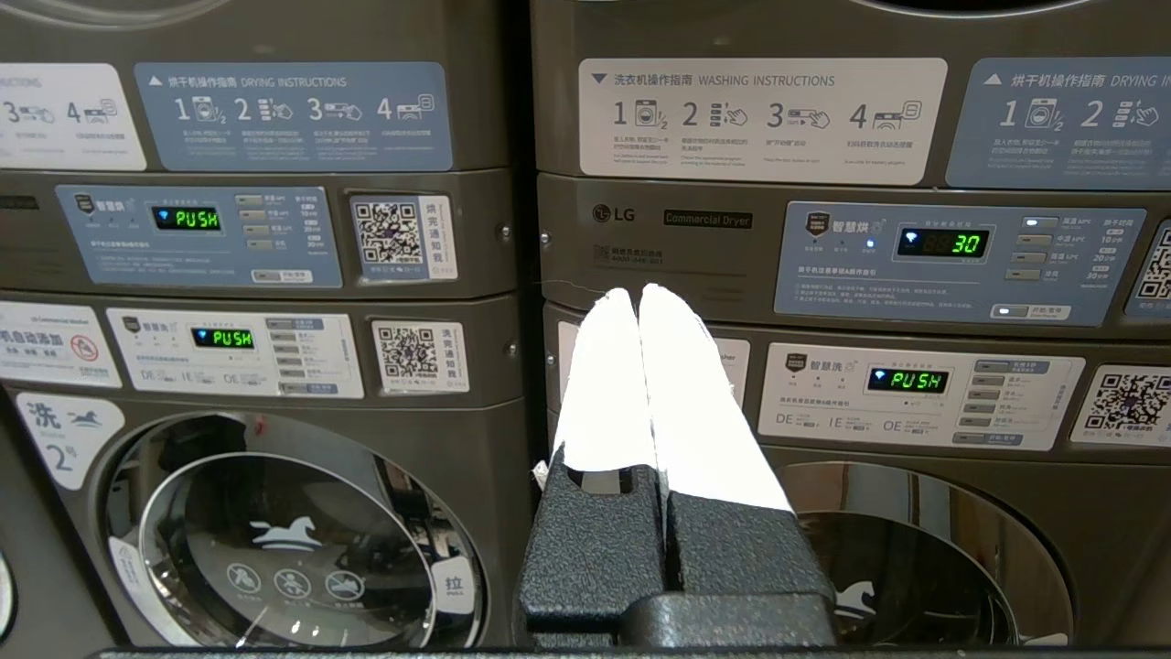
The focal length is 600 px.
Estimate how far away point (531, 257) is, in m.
0.645
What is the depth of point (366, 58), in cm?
52.4
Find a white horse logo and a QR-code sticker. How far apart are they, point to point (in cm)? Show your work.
White horse logo: at (278, 538), depth: about 80.5 cm
QR-code sticker: at (421, 346), depth: about 65.3 cm
Difference in the image plane: about 35.7 cm
Depth difference = 80.5 - 65.3 = 15.2 cm
Distance = sqrt(difference in the image plane^2 + depth difference^2) = sqrt(35.7^2 + 15.2^2) = 38.8 cm
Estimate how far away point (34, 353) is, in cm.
69.3
